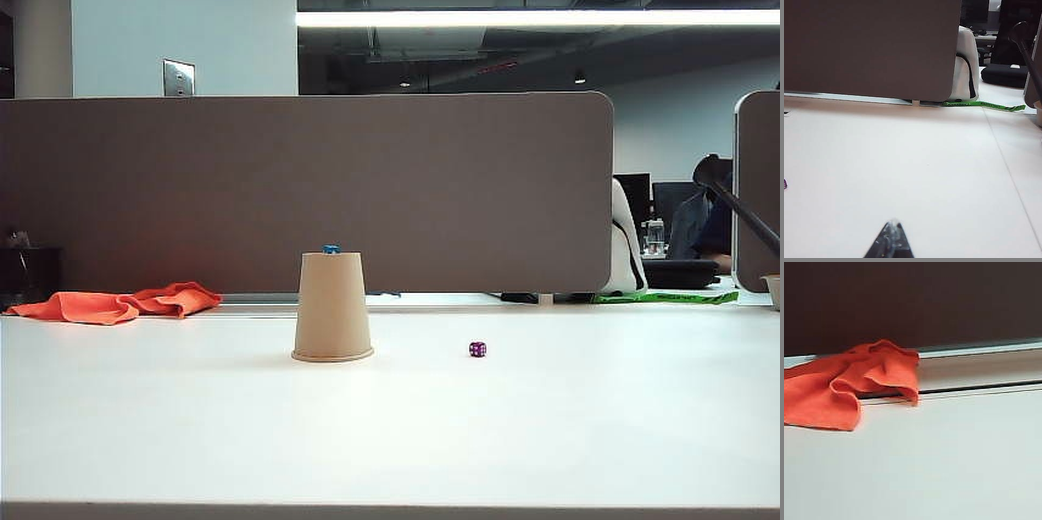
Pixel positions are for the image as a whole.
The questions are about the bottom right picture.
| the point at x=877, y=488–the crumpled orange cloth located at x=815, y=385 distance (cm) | 23 |
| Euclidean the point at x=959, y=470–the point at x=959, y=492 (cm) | 4 |
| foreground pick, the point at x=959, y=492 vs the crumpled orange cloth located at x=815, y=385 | point at x=959, y=492 |
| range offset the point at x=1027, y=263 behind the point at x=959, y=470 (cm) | 23 |
